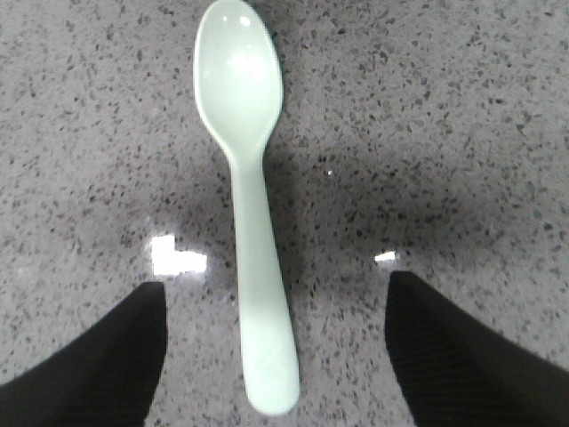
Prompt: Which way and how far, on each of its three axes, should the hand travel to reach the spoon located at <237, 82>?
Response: 1.3 centimeters left / 5.1 centimeters up / 6.2 centimeters forward

